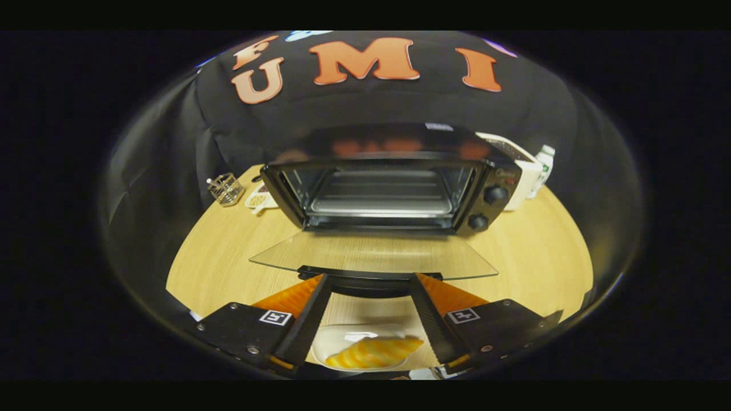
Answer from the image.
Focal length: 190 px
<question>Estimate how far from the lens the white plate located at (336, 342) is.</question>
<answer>About 20.6 centimeters.</answer>
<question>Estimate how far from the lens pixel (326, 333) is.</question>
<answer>About 21.9 centimeters.</answer>
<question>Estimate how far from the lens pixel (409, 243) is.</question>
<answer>About 34.0 centimeters.</answer>
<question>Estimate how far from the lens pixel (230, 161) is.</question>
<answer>About 73.7 centimeters.</answer>
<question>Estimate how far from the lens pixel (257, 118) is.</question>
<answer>About 53.3 centimeters.</answer>
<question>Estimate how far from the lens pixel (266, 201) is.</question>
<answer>About 45.4 centimeters.</answer>
